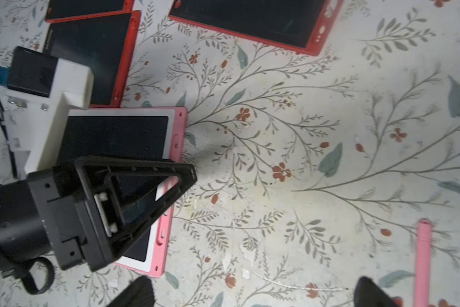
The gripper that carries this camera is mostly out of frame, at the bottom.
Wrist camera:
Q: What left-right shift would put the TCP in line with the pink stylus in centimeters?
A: right 13.2
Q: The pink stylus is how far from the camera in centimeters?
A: 18.4
